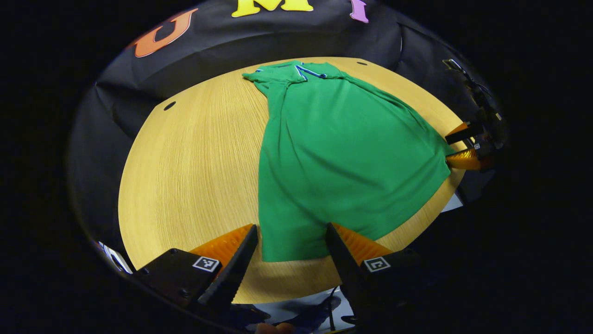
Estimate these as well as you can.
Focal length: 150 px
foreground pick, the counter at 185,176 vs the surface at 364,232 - The surface at 364,232
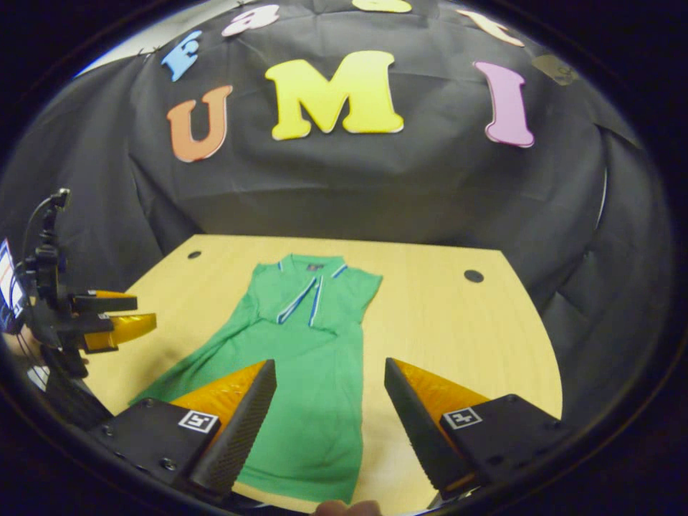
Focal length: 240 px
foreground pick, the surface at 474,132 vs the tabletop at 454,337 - The tabletop at 454,337
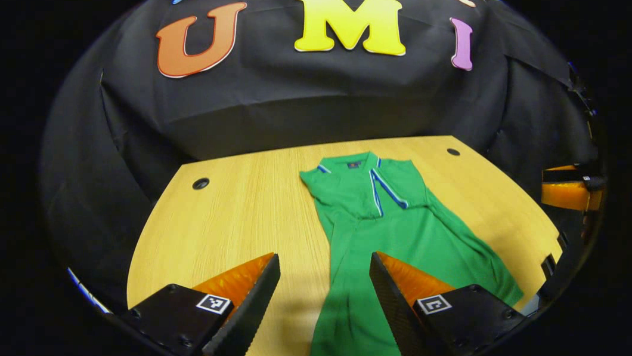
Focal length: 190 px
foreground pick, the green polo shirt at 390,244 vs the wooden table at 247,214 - The green polo shirt
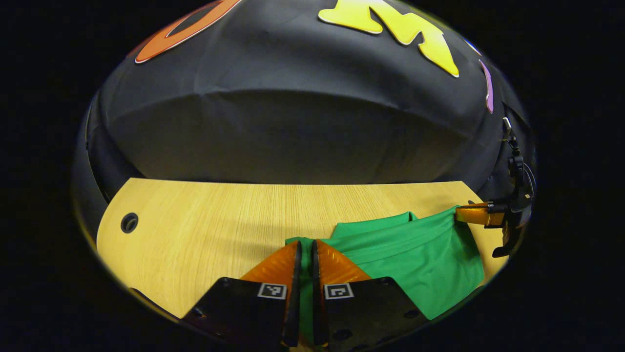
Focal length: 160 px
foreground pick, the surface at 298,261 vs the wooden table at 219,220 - The surface at 298,261
